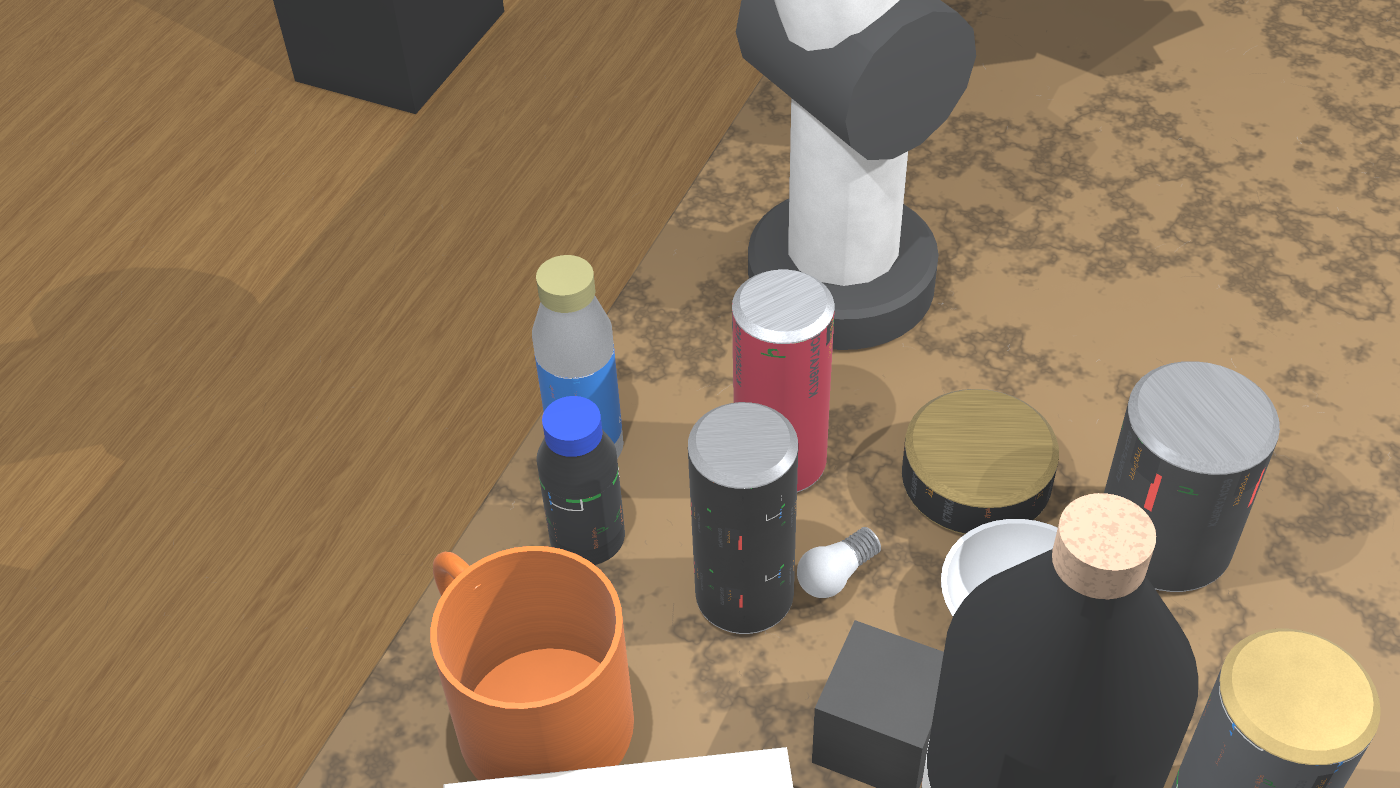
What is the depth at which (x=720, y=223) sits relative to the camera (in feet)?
3.452

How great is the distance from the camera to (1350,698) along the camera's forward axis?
66.8 centimetres

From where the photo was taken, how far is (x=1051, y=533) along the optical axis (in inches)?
33.53

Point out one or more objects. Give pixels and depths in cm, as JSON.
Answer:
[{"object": "bottle", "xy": [575, 341], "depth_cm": 83.7}, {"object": "can", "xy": [743, 515], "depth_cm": 75.8}]

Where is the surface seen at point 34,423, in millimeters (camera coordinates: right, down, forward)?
(-747, 33, 1775)

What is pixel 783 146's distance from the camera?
110.2 cm

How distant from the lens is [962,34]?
2.754 feet

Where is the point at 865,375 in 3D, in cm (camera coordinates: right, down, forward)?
(10.0, -1.1, 96.0)

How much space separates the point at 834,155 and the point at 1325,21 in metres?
0.509

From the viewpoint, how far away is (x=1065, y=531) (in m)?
0.497

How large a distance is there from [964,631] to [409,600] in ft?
3.698

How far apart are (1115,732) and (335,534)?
1253mm

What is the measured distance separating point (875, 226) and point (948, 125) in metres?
0.216

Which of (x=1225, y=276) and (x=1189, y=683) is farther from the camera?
(x=1225, y=276)

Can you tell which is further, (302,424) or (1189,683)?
(302,424)

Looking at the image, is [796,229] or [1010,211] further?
[1010,211]

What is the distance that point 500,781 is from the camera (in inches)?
29.42

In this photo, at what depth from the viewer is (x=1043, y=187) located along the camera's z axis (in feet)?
3.501
